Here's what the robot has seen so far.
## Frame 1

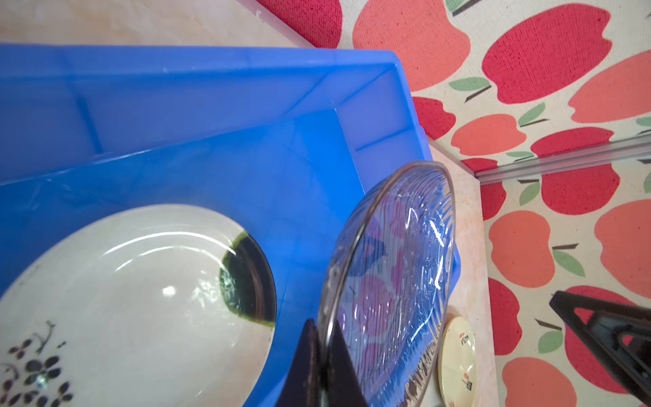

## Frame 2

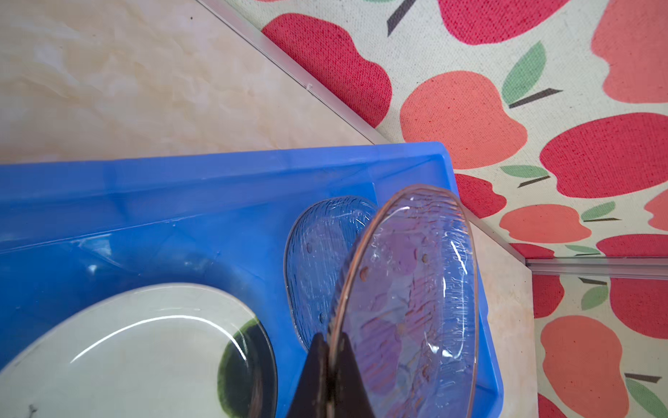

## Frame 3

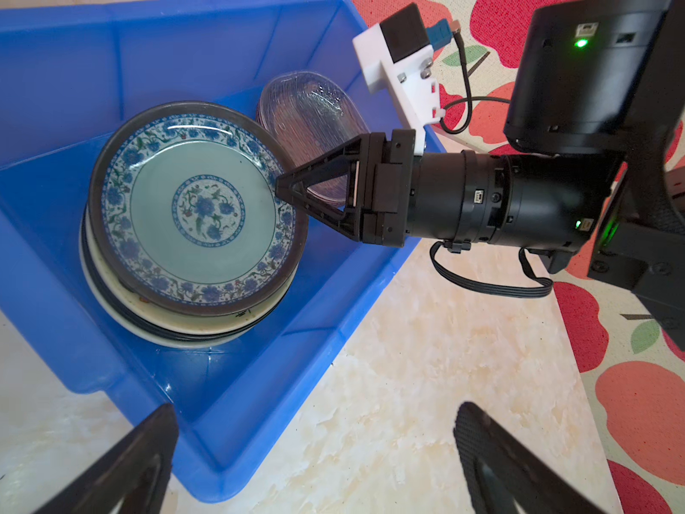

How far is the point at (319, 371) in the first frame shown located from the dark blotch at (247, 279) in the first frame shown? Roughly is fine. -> Going straight from the point at (319, 371) in the first frame shown to the dark blotch at (247, 279) in the first frame shown covers 0.13 m.
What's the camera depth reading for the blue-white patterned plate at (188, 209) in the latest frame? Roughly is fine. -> Along the camera's viewing axis, the blue-white patterned plate at (188, 209) in the latest frame is 0.21 m out.
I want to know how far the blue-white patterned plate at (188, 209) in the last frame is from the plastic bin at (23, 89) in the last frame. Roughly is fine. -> The distance separating the blue-white patterned plate at (188, 209) in the last frame and the plastic bin at (23, 89) in the last frame is roughly 0.10 m.
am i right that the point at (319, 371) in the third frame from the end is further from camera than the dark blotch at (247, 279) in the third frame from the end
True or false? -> False
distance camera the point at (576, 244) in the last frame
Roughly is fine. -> The point at (576, 244) in the last frame lies at roughly 0.18 m from the camera.
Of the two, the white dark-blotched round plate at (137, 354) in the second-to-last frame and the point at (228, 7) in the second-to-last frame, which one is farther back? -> Between the point at (228, 7) in the second-to-last frame and the white dark-blotched round plate at (137, 354) in the second-to-last frame, the one that lies farther from the camera is the point at (228, 7) in the second-to-last frame.
